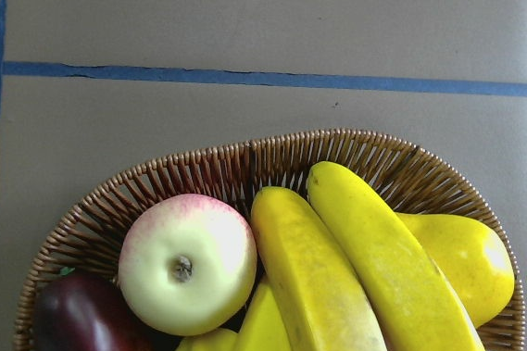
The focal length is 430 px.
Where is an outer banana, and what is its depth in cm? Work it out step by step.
Pixel: (422, 316)
Edges: (376, 311), (443, 278)
Apparent size = sqrt((443 - 376)**2 + (311 - 278)**2) = 75 px
Real size ~ 3.7 cm
Distance = focal length * real size / apparent size = 430 * 3.7 / 75 = 21.2 cm
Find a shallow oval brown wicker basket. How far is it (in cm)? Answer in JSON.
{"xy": [412, 179], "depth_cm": 28.4}
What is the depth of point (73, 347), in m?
0.226
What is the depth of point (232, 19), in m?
0.312
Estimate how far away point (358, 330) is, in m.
0.203
